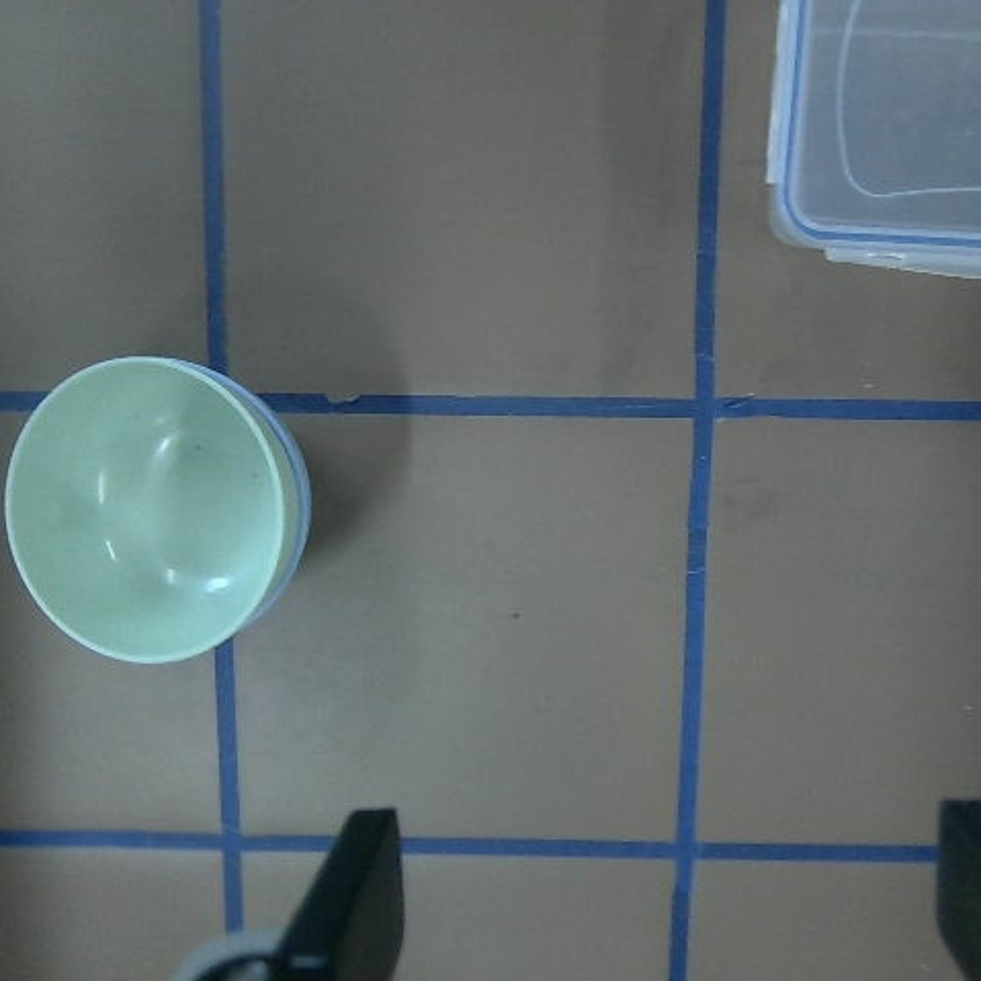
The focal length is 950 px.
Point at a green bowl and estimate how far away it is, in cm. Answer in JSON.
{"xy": [154, 500], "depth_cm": 48.3}
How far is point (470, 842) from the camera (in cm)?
51.3
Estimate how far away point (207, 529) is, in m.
0.48
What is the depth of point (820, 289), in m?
0.47
